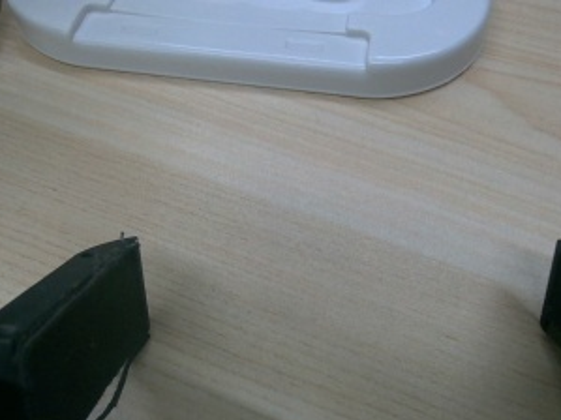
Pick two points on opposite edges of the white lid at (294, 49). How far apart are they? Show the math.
Real span ~ 14.7 cm
Edge pixels: (38, 49), (481, 49)
Apparent span = 481 - 38 = 443 px
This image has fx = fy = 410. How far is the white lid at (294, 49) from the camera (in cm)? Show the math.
Distance from the camera = focal length * real span / apparent span = 410 * 14.7 / 443 = 13.6 cm
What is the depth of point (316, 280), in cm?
10.3
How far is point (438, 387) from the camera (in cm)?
9.1
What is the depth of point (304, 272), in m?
0.104
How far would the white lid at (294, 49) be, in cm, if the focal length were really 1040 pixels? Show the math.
Distance from the camera = focal length * real span / apparent span = 1040 * 14.7 / 443 = 34.5 cm
